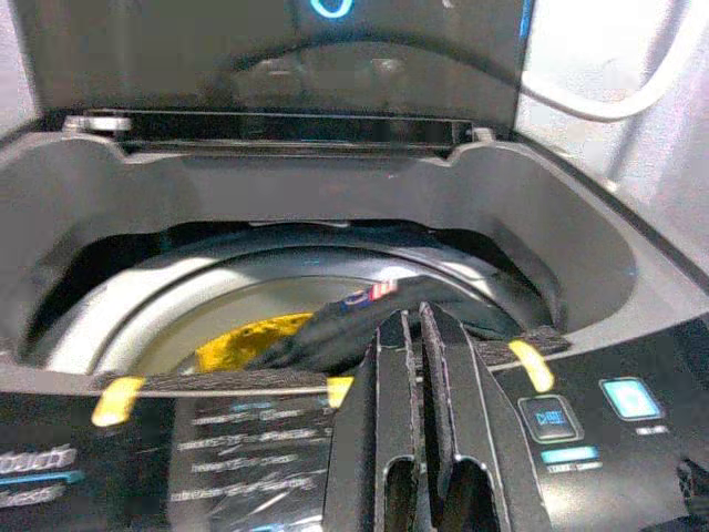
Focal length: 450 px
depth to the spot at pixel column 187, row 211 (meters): 0.448
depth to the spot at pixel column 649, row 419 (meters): 0.162
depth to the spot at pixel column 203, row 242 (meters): 0.476
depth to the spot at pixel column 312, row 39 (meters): 0.413
